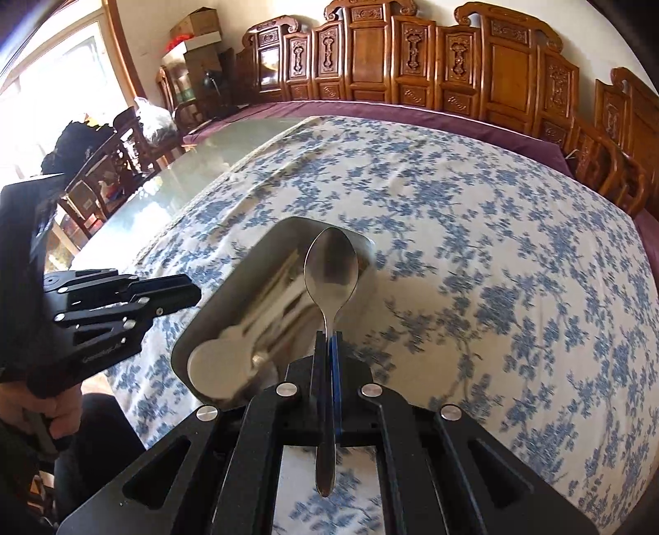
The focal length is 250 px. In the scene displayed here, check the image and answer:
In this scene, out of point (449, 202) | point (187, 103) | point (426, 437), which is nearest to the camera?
point (426, 437)

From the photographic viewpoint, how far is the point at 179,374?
0.610ft

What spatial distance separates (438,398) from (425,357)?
0.042m

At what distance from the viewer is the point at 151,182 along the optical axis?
623 mm

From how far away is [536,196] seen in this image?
33.1 centimetres

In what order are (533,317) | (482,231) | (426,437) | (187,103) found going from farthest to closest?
(187,103) > (482,231) > (533,317) > (426,437)

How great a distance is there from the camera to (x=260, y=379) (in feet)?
0.716

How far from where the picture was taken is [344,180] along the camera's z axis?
40.9 centimetres

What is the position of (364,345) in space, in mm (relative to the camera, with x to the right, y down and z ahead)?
(35, 65, 236)

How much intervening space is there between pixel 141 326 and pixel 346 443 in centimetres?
12.8

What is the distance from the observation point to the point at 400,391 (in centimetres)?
20.4

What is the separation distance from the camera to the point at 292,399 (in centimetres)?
7.5

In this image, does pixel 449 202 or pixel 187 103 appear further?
pixel 187 103

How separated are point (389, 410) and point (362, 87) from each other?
4.762 feet

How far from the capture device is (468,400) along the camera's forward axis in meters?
0.184

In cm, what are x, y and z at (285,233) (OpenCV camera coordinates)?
(-4.9, -5.2, 29.1)

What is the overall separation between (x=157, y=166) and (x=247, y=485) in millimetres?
1540

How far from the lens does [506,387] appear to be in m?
0.181

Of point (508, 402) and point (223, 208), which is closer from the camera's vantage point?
point (508, 402)

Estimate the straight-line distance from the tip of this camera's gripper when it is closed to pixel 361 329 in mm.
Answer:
122

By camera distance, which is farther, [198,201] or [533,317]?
[198,201]

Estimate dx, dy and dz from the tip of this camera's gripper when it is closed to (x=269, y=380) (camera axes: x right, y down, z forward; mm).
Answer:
(-56, 60, 94)

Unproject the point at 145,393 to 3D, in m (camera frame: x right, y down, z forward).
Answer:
(-0.223, 0.141, 0.226)

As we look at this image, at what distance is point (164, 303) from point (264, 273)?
0.483 feet

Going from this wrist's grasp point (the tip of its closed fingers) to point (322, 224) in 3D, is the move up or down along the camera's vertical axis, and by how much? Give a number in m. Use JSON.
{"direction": "up", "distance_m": 0.094}

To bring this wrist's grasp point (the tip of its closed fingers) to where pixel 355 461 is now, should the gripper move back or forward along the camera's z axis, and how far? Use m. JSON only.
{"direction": "forward", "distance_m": 0.042}

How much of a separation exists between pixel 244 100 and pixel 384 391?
206.8 centimetres
